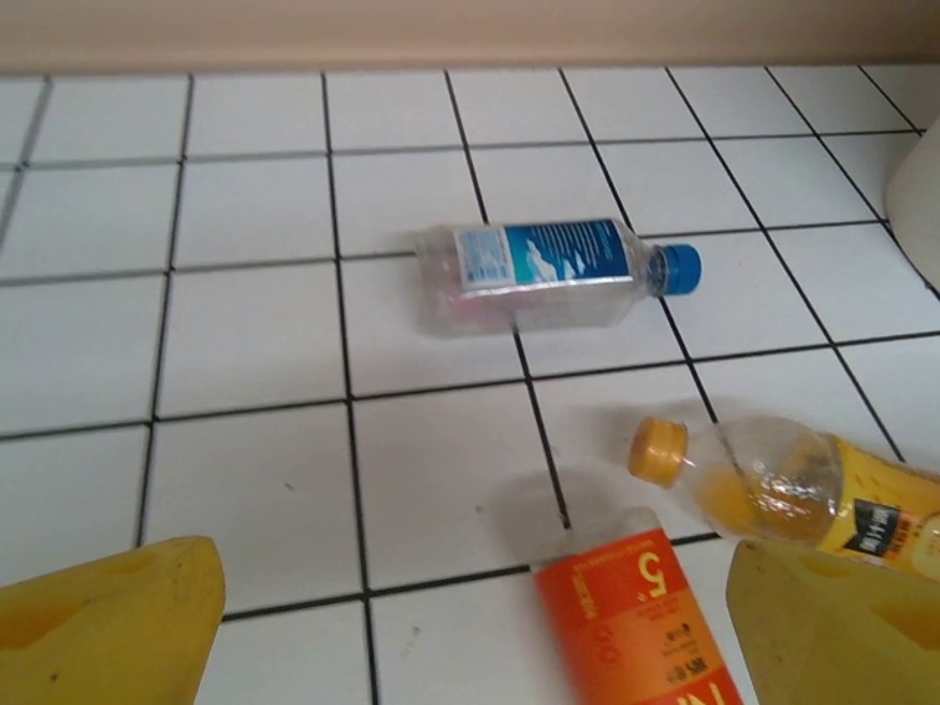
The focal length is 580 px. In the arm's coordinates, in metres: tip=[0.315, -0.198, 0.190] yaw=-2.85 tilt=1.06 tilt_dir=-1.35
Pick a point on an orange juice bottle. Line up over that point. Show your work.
Orange juice bottle: at (793, 485)
Where the gripper would land: (416, 675)
Error right in the picture ≈ 0.157 m
Error up in the picture ≈ 0.071 m
Picture right, in the arm's axes = (cos(yaw), sin(yaw)) = (cos(-2.85), sin(-2.85)) = (-0.958, -0.287)
Picture up, in the arm's axes = (-sin(yaw), cos(yaw)) = (0.287, -0.958)
Move = error right × picture right + error up × picture up = 0.157 × (-0.958, -0.287) + 0.071 × (0.287, -0.958) = (-0.130, -0.113) m
Target = tip + move = (0.315, -0.198) + (-0.130, -0.113) = (0.185, -0.311) m
Length of the move = √((-0.130)² + (-0.113)²) = 0.172 m
Lined up already (within 0.02 m)? 0.172 ≥ 0.02, so no
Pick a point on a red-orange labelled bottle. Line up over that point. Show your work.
Red-orange labelled bottle: at (639, 617)
Where the gripper would land: (416, 675)
Error right in the picture ≈ 0.075 m
Error up in the picture ≈ 0.014 m
Picture right, in the arm's axes = (cos(yaw), sin(yaw)) = (cos(-2.85), sin(-2.85)) = (-0.958, -0.287)
Picture up, in the arm's axes = (-sin(yaw), cos(yaw)) = (0.287, -0.958)
Move = error right × picture right + error up × picture up = 0.075 × (-0.958, -0.287) + 0.014 × (0.287, -0.958) = (-0.068, -0.035) m
Target = tip + move = (0.315, -0.198) + (-0.068, -0.035) = (0.247, -0.233) m
Length of the move = √((-0.068)² + (-0.035)²) = 0.076 m
Lined up already (within 0.02 m)? 0.076 ≥ 0.02, so no
